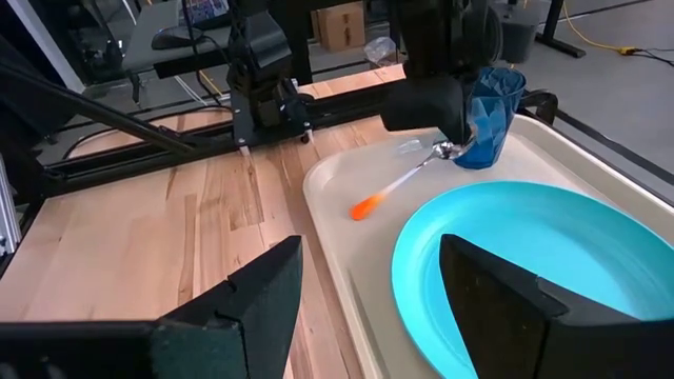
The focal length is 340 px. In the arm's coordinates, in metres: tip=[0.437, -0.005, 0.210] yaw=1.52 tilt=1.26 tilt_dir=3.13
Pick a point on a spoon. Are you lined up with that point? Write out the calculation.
Spoon: at (367, 206)
Where the gripper would land if lowered vertically: below the image
Offset right in the image ≈ -0.007 m
Offset up in the image ≈ 0.242 m
Image right, in the arm's axes = (cos(yaw), sin(yaw)) = (cos(1.52), sin(1.52)) = (0.051, 0.999)
Image up, in the arm's axes = (-sin(yaw), cos(yaw)) = (-0.999, 0.051)
Move = offset right · image right + offset up · image up = -0.007 · (0.051, 0.999) + 0.242 · (-0.999, 0.051) = (-0.242, 0.005) m
New position = tip + move = (0.437, -0.005) + (-0.242, 0.005) = (0.195, 0.000) m
Length of the move = √((-0.242)² + 0.005²) = 0.242 m
Lined up (within 0.02 m)? 0.242 ≥ 0.02, so no
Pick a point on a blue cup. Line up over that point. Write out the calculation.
Blue cup: at (490, 110)
Where the gripper would land if lowered vertically: below the image
Offset right in the image ≈ 0.139 m
Offset up in the image ≈ 0.278 m
Image right, in the arm's axes = (cos(yaw), sin(yaw)) = (cos(1.52), sin(1.52)) = (0.051, 0.999)
Image up, in the arm's axes = (-sin(yaw), cos(yaw)) = (-0.999, 0.051)
Move = offset right · image right + offset up · image up = 0.139 · (0.051, 0.999) + 0.278 · (-0.999, 0.051) = (-0.271, 0.153) m
New position = tip + move = (0.437, -0.005) + (-0.271, 0.153) = (0.166, 0.148) m
Length of the move = √((-0.271)² + 0.153²) = 0.311 m
Lined up before the move (within 0.02 m)? 0.311 ≥ 0.02, so no
